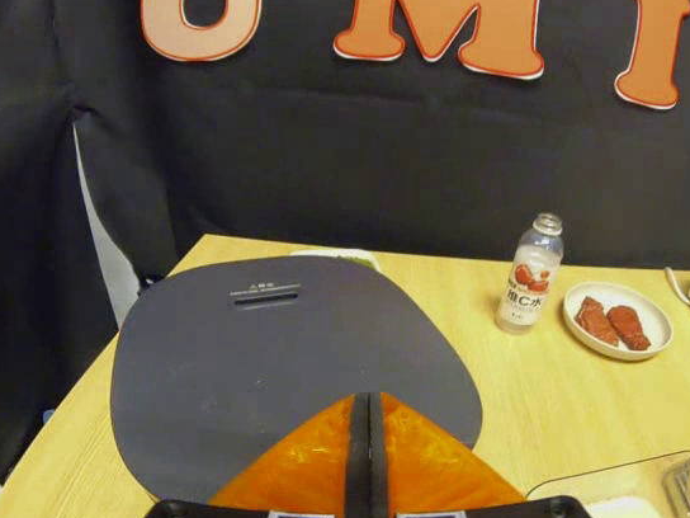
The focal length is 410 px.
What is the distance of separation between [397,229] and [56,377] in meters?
0.924

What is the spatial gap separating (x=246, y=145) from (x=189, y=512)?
0.695m

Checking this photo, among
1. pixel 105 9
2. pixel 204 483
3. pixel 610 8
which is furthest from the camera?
pixel 105 9

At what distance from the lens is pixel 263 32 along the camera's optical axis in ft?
1.833

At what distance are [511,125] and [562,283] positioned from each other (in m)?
0.322

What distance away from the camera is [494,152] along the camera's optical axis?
23.61 inches

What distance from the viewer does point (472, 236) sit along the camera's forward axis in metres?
0.694

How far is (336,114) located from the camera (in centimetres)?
61.7

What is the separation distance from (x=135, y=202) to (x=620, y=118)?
3.427 feet

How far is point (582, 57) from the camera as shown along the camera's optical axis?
478 mm

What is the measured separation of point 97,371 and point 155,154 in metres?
0.573

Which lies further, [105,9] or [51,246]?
[51,246]

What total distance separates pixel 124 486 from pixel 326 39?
0.717m

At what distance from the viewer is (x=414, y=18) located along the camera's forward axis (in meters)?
0.498

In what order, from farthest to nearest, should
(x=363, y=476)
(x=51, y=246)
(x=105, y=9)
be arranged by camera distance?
1. (x=51, y=246)
2. (x=105, y=9)
3. (x=363, y=476)

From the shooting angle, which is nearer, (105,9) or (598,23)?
(598,23)

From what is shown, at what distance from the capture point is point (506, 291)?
1.699 feet

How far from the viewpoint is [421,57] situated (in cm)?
53.6

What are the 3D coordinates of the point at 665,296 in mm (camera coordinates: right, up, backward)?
(591, -96, -581)

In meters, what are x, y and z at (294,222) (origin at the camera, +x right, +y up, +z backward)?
(-0.095, 0.076, -0.755)

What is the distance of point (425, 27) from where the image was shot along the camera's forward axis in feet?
1.649

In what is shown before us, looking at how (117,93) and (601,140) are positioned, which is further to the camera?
(117,93)

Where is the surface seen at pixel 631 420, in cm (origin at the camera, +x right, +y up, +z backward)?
(32.4, -22.4, -34.8)
